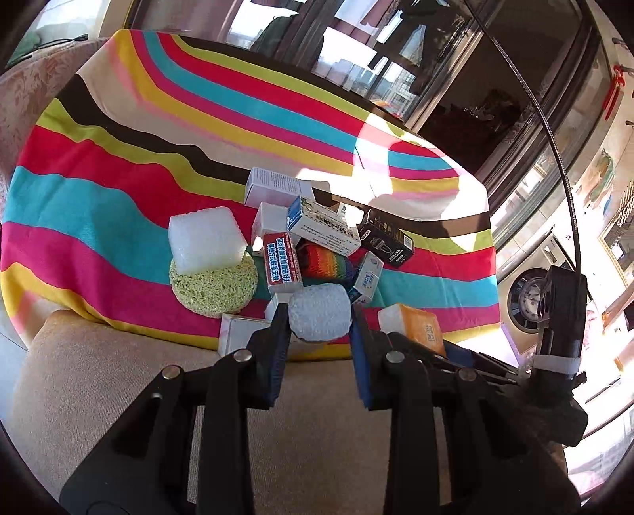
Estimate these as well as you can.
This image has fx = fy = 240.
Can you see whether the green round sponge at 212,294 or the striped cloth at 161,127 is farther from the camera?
The striped cloth
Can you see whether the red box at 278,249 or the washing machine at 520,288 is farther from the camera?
The washing machine
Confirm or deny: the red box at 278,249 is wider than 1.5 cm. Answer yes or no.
Yes
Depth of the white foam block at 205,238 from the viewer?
17.2 cm
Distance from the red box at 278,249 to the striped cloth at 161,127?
26.7 cm
